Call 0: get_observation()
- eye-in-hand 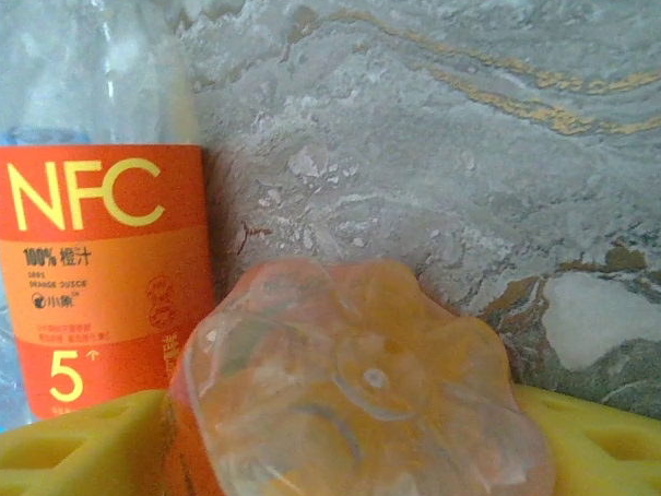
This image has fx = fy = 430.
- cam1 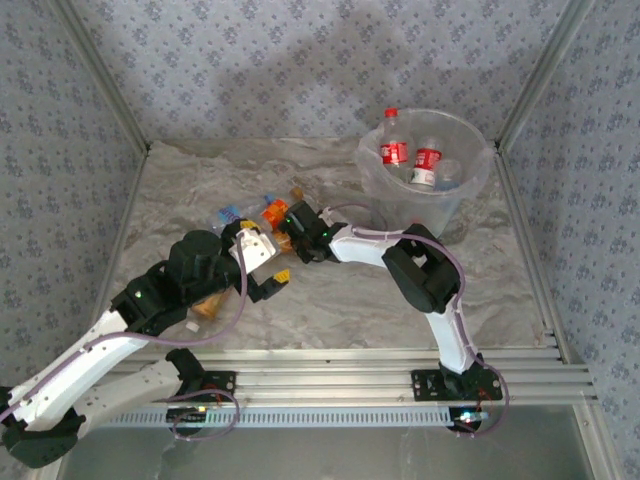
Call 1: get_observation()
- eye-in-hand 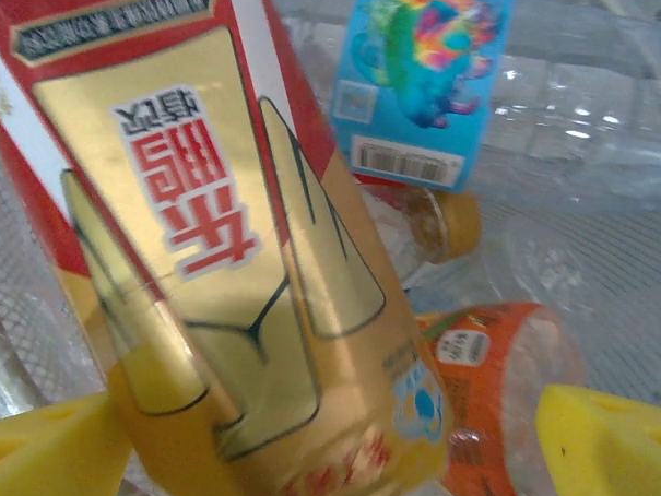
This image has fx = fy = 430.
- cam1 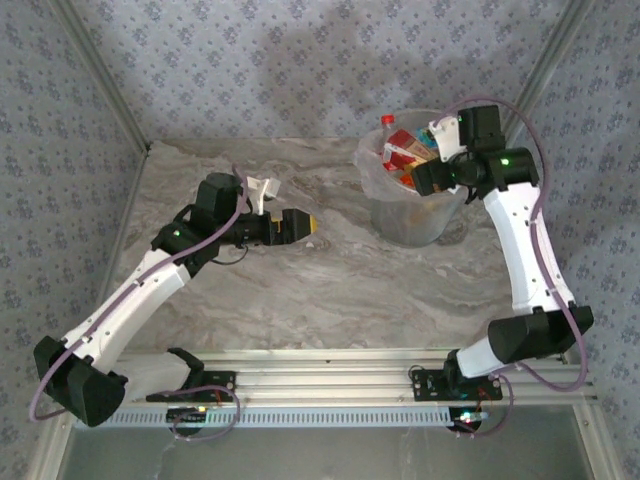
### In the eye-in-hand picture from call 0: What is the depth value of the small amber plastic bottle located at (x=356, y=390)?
Roughly 2.7 inches.

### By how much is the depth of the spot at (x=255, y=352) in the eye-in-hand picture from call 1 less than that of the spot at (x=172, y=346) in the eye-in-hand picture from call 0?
1.9 inches.

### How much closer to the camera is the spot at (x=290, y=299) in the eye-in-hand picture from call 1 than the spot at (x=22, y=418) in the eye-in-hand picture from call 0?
3.7 inches.

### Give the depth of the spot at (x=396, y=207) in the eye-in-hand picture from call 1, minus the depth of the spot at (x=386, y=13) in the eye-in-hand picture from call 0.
4.6 inches.

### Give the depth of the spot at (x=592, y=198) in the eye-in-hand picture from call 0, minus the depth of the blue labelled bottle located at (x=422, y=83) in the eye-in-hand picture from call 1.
-2.4 inches.

